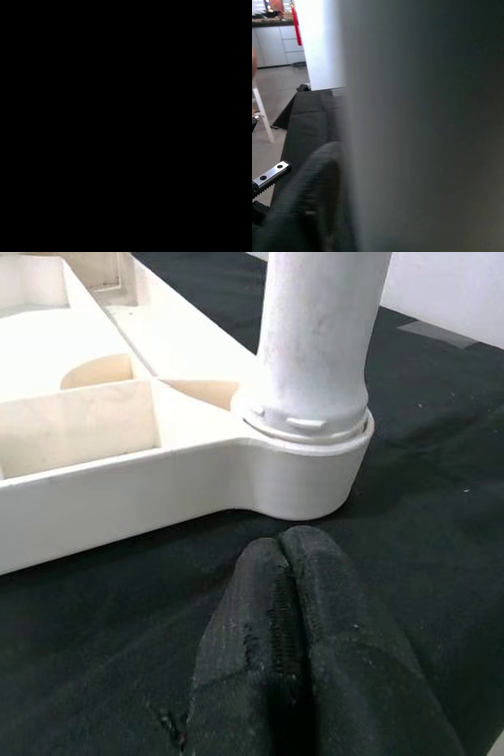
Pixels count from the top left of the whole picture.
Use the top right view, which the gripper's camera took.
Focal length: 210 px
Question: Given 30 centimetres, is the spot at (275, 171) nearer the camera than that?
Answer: Yes.

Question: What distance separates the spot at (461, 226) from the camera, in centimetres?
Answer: 6.1 centimetres.

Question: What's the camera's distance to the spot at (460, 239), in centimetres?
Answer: 6.4 centimetres.

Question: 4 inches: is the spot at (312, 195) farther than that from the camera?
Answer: No.

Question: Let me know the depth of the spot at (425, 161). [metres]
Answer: 0.052 metres.

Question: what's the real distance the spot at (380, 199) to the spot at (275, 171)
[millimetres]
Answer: 174 millimetres.

